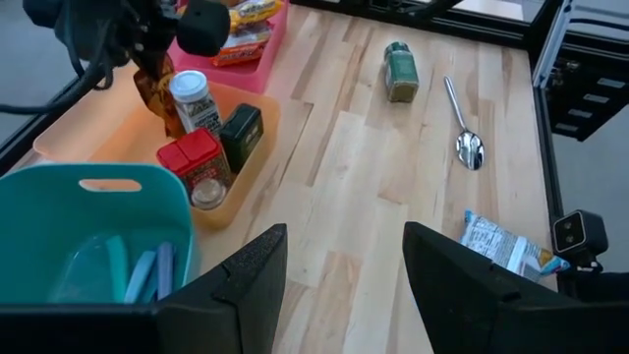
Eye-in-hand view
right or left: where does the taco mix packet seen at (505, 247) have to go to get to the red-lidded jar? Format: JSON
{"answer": "left"}

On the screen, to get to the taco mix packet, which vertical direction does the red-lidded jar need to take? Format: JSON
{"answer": "down"}

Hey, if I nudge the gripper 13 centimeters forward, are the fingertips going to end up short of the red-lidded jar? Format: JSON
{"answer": true}

